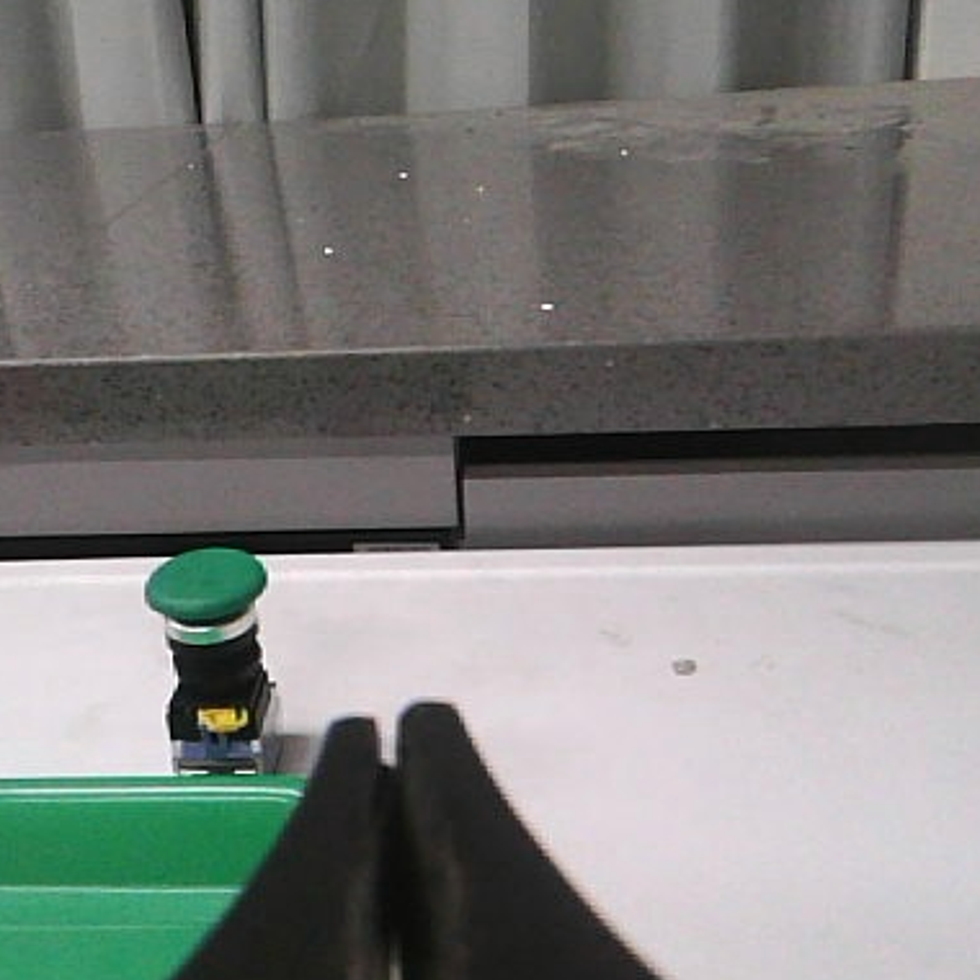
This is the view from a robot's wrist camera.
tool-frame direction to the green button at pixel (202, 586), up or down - down
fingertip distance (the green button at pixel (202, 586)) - 28.4 centimetres
